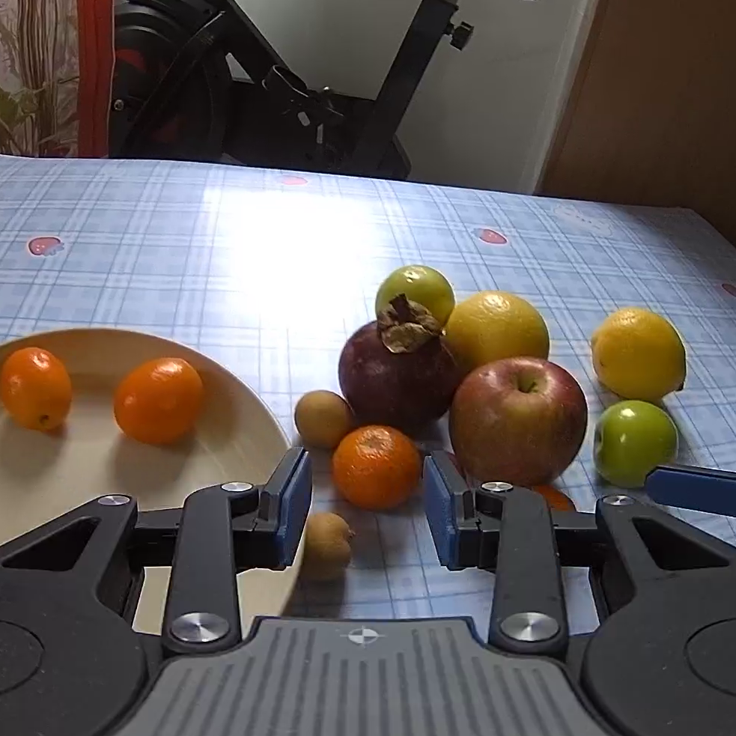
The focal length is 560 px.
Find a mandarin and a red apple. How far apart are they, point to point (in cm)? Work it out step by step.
Mandarin: at (376, 466), depth ≈ 22.9 cm
Red apple: at (519, 421), depth ≈ 22.9 cm
Gap in the image plane ≈ 6.3 cm
Depth gap = 22.9 - 22.9 = 0.0 cm
Distance = √(gap in the image plane² + depth gap²) = √(6.3² + 0.0²) = 6.3 cm
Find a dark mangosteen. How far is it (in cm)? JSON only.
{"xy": [395, 373], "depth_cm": 25.2}
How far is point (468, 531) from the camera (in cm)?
10.1
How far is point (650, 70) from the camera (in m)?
0.560
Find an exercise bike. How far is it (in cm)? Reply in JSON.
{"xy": [236, 15], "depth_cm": 96.6}
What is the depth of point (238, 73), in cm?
108.6
